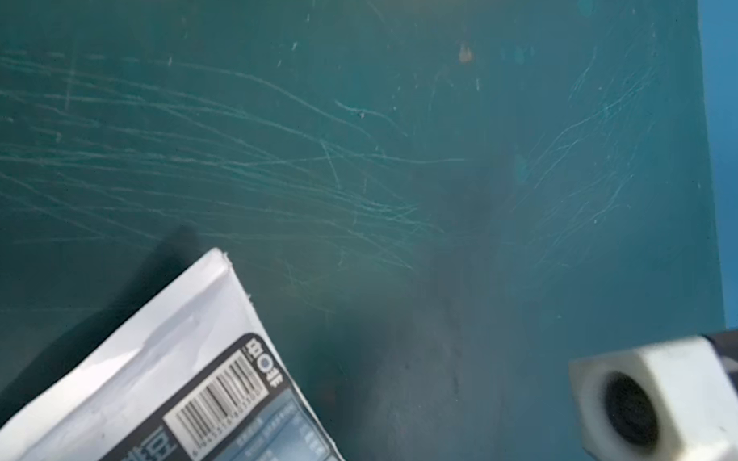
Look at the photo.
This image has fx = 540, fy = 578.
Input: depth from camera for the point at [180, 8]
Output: 4.7 in
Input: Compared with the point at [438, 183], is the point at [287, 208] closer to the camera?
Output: yes
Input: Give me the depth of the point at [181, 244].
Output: 4.7 in
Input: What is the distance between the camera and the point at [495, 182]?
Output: 8.9 in
